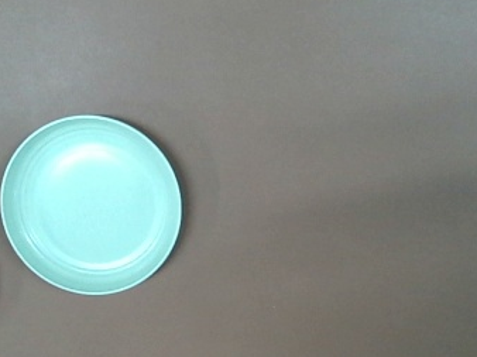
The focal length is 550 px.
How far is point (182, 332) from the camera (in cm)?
64.8
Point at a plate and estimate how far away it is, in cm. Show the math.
Position in the image: (88, 194)
Edges: (0, 205), (181, 205)
Apparent size = 181 − 0 = 181 px
Physical size ≈ 19.8 cm
Distance = focal length × physical size / apparent size = 550 × 19.8 / 181 = 60.2 cm
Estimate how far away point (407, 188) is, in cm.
59.3
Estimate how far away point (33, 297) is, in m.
0.650
